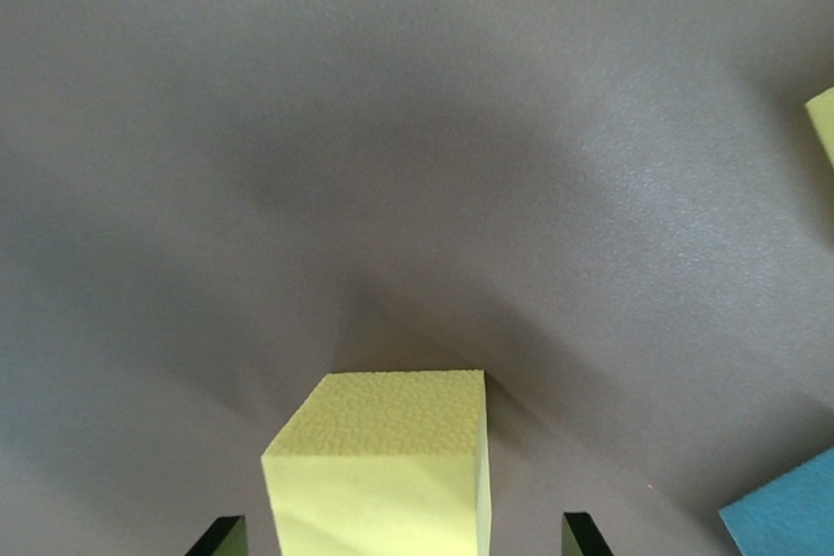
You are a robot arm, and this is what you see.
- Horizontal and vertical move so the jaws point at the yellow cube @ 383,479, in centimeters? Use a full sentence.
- To aim the arm at the yellow cube @ 383,479, jog it 0.5 cm to the left and 2.0 cm up.
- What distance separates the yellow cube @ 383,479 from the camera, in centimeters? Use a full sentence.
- From the viewpoint of this photo, the yellow cube @ 383,479 is 14.8 cm away.
